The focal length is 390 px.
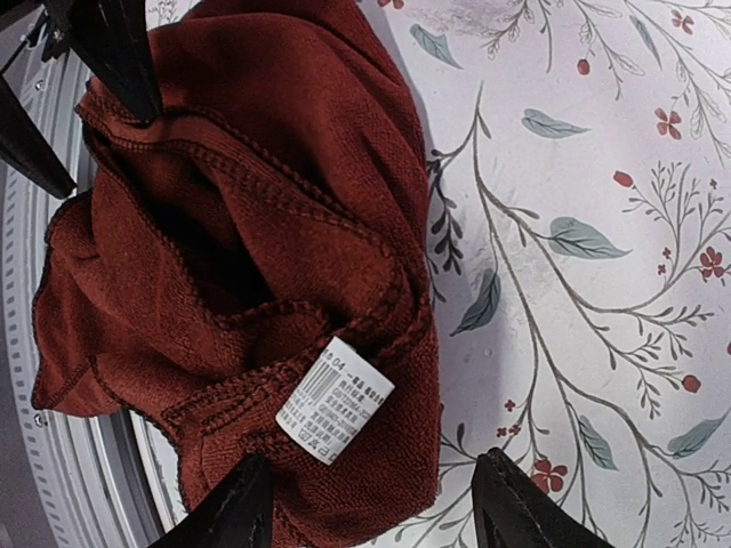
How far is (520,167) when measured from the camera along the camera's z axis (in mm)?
132

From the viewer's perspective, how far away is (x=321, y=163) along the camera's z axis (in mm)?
126

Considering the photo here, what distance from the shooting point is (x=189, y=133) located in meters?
0.128

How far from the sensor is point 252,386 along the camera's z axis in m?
0.102

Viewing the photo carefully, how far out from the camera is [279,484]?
0.091 meters

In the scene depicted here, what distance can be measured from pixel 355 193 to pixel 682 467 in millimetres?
164

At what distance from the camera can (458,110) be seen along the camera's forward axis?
139 mm

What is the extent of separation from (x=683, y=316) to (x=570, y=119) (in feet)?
0.284

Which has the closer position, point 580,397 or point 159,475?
point 580,397

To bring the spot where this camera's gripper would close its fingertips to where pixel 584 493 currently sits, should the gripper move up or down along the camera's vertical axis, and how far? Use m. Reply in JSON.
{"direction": "down", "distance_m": 0.032}

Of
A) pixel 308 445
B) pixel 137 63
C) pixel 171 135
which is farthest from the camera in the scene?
pixel 171 135

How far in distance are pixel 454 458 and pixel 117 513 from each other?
0.692 feet

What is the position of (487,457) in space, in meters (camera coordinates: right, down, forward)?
(0.029, 0.045, 0.084)

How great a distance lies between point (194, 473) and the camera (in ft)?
0.361

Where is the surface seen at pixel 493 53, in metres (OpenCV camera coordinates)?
(0.052, -0.090, 0.137)

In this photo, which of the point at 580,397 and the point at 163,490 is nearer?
the point at 580,397

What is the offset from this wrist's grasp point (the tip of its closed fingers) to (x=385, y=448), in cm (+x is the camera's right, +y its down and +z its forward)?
(0.3, -0.5, 0.4)

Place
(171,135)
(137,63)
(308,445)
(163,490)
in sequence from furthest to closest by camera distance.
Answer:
(163,490) → (171,135) → (137,63) → (308,445)

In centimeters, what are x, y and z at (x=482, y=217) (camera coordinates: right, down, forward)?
(4.1, -1.9, 13.5)

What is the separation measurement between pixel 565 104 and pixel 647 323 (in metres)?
0.088

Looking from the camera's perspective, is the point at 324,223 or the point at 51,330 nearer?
the point at 324,223

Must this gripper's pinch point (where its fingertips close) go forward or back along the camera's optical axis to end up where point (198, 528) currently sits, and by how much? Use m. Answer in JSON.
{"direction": "back", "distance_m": 0.035}

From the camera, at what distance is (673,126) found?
115 millimetres

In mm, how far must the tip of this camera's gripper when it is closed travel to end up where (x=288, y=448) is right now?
23

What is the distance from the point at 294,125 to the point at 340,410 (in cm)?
10.3

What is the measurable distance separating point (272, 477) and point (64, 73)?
338 mm

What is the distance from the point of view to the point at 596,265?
0.402ft
